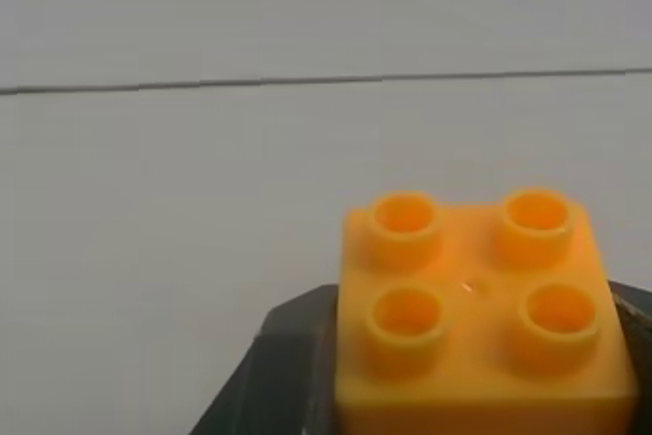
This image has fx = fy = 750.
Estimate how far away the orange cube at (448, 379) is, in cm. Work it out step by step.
Real size: about 3.0 cm
Edges: (337, 381), (631, 376)
Size in the image = sqrt((631 - 337)^2 + (381 - 376)^2) = 294 px
Depth = focal length * real size / size in the image = 750 * 3.0 / 294 = 7.7 cm
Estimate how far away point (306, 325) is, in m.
0.080
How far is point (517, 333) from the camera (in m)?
0.076
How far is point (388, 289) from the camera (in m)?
0.080
